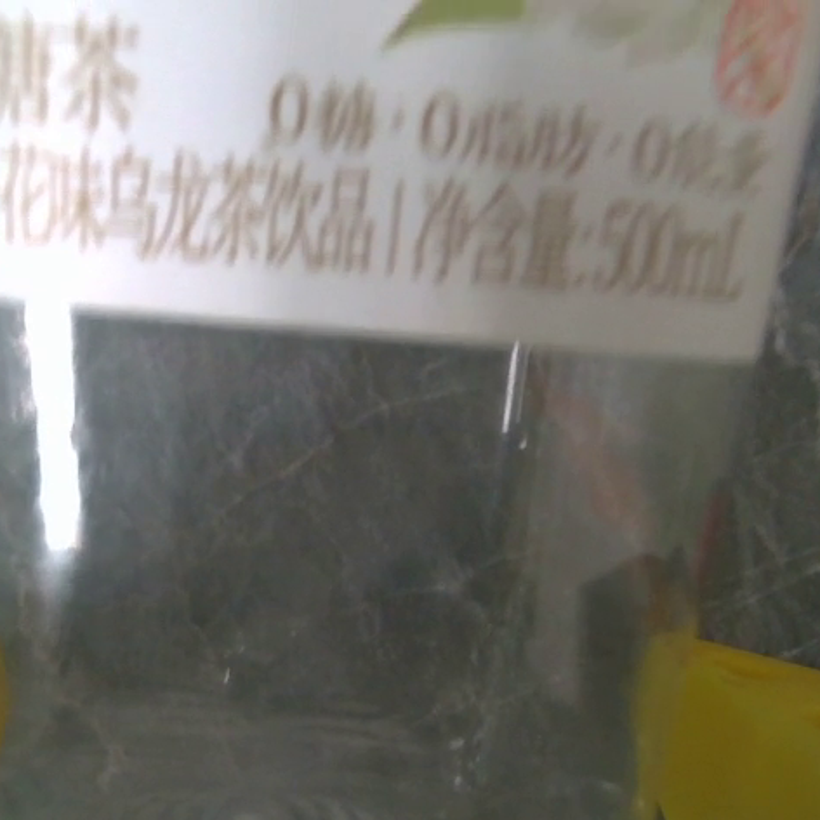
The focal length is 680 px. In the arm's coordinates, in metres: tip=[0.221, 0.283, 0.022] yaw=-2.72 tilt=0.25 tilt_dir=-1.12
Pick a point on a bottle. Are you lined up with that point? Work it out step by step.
Bottle: at (270, 360)
Where the gripper would land: (320, 645)
Offset right in the picture ≈ -0.007 m
Offset up in the picture ≈ 0.041 m
Picture right, in the arm's axes = (cos(yaw), sin(yaw)) = (cos(-2.72), sin(-2.72)) = (-0.912, -0.409)
Picture up, in the arm's axes = (-sin(yaw), cos(yaw)) = (0.409, -0.912)
Move = offset right · picture right + offset up · picture up = -0.007 · (-0.912, -0.409) + 0.041 · (0.409, -0.912) = (0.023, -0.035) m
New position = tip + move = (0.221, 0.283) + (0.023, -0.035) = (0.244, 0.248) m
Length of the move = √(0.023² + (-0.035)²) = 0.042 m
Lined up (within 0.02 m)? 0.042 ≥ 0.02, so no
